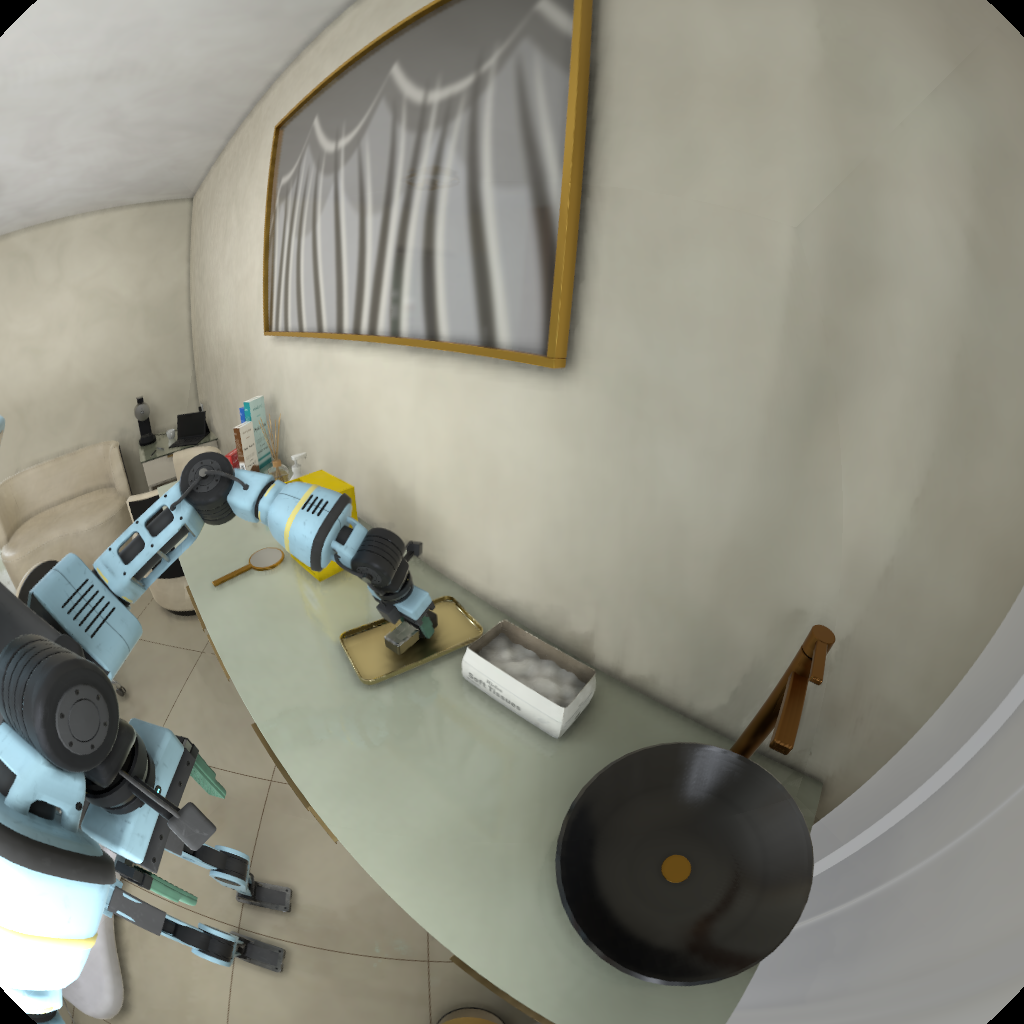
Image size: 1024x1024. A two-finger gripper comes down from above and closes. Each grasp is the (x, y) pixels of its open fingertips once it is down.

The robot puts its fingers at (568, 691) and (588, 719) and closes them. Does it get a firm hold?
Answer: No

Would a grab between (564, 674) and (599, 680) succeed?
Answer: No

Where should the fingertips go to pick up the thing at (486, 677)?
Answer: [[558, 701], [596, 708]]

